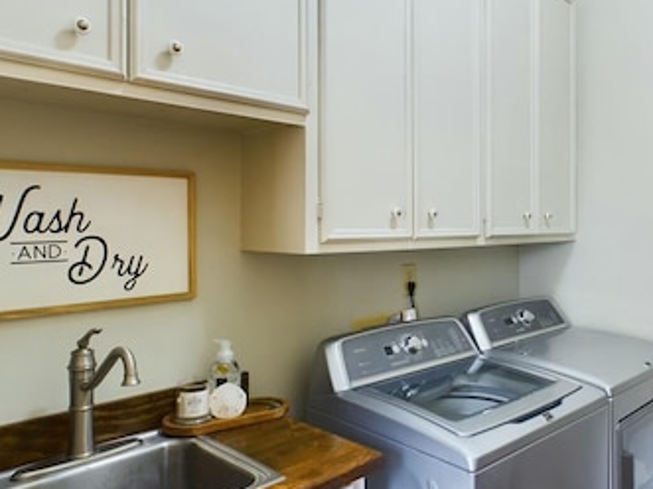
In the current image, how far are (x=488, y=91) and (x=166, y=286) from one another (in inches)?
46.5

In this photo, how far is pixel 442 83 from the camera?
1628 millimetres

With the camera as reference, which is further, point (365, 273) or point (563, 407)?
point (365, 273)

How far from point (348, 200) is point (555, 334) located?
4.15ft

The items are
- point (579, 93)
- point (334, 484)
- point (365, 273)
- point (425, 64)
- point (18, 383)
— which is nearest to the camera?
point (334, 484)

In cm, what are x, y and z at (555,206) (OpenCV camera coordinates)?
(97, -16, 211)

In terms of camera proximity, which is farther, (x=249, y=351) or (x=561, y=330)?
(x=561, y=330)

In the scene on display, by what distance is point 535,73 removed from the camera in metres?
1.97

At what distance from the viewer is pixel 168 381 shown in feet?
4.81

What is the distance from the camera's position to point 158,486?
1.33m

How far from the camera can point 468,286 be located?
2.26 meters

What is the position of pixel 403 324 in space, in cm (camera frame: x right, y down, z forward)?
(27, 26, 175)

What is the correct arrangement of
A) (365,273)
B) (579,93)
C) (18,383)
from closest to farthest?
(18,383) → (365,273) → (579,93)

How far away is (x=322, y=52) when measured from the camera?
4.43 ft

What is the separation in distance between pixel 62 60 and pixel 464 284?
168 cm

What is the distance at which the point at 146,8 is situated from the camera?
110 centimetres

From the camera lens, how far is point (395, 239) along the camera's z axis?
1512mm

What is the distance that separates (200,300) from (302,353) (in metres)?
0.38

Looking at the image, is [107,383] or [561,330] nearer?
[107,383]

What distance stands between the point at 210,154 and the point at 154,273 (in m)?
0.35

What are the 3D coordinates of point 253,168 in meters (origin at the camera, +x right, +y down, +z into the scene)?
(-0.18, -0.21, 1.53)

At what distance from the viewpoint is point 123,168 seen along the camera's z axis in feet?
4.57

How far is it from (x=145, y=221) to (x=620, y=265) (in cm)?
184
